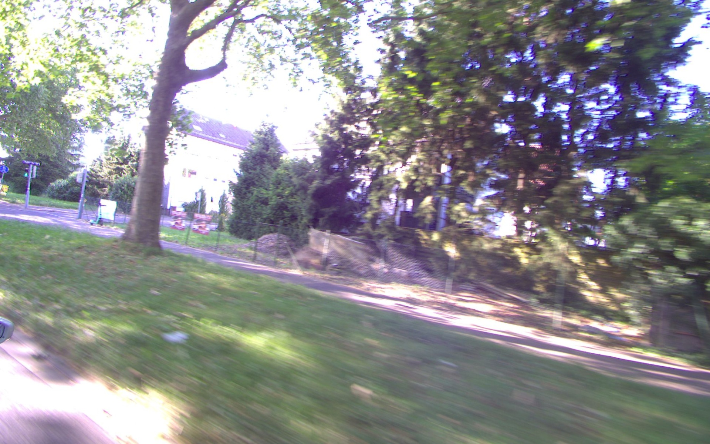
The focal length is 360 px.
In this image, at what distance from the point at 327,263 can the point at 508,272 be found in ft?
21.5

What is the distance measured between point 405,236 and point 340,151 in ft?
19.6

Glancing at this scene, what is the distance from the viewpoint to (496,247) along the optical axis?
40.5 ft

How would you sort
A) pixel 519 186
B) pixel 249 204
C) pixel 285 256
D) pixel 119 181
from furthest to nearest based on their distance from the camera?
1. pixel 119 181
2. pixel 249 204
3. pixel 285 256
4. pixel 519 186

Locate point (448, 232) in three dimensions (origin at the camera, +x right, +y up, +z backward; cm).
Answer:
(371, -3, -1473)

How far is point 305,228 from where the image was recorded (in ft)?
68.4

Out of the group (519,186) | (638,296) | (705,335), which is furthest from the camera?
(519,186)

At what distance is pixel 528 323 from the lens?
9.32 meters

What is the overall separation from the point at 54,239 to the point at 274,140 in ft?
57.9

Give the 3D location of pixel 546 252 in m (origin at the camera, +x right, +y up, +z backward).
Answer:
(5.51, -0.57, -10.57)

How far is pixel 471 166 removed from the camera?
13.0 metres

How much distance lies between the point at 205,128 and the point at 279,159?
29512 mm

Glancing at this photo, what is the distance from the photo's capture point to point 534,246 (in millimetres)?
12582

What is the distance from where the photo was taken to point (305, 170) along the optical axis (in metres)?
22.3

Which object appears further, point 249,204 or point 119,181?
point 119,181

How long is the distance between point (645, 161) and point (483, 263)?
288 inches

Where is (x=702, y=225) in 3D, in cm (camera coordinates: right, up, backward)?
(687, 13, -726)

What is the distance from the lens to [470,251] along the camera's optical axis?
1414cm

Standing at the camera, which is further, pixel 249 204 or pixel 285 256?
pixel 249 204

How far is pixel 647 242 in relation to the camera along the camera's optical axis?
780cm

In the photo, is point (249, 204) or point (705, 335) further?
point (249, 204)

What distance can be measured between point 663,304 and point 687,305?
422mm

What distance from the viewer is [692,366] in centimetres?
737
